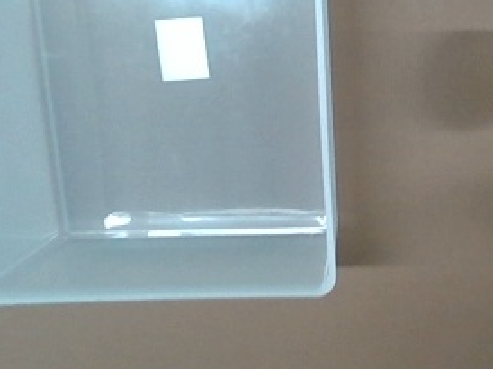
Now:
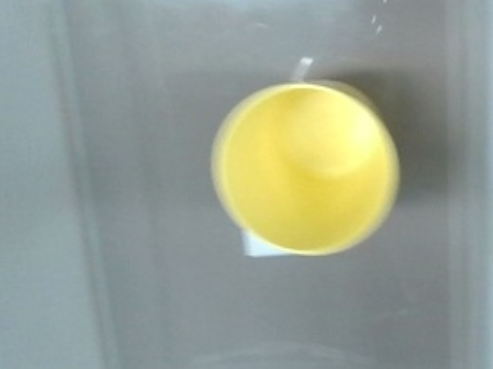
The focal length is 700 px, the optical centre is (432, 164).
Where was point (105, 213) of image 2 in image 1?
[53, 47]
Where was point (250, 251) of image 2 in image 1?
[163, 77]
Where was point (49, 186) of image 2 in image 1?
[9, 17]
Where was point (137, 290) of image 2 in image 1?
[77, 110]
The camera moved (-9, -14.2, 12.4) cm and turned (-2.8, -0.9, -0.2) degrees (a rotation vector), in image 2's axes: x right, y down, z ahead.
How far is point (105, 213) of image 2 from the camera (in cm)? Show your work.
Match in image 1: (53, 47)
Lens distortion: small
Corrected for the turn = (53, 47) rotated by (2.8, 0.9, 0.2) degrees = (64, 11)
Disparity in y = 11 - 213 = -202 px
Pixels from centre = 11 - 164 = -153 px
Depth = (focal length * move down - pixels from centre * move ahead) / disparity = (700 * (-14.2) - (-153) * 12.4) / (-202) = (-9940 - (-1897.2)) / (-202) = -8042.8 / (-202) = 39.8 cm
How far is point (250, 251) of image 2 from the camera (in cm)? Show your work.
Match in image 1: (163, 77)
Lens distortion: small
Corrected for the turn = (163, 77) rotated by (2.8, 0.9, 0.2) degrees = (174, 42)
Disparity in y = 42 - 251 = -209 px
Pixels from centre = 42 - 164 = -122 px
Depth = (focal length * move down - pixels from centre * move ahead) / disparity = (700 * (-14.2) - (-122) * 12.4) / (-209) = (-9940 - (-1512.8)) / (-209) = -8427.2 / (-209) = 40.3 cm
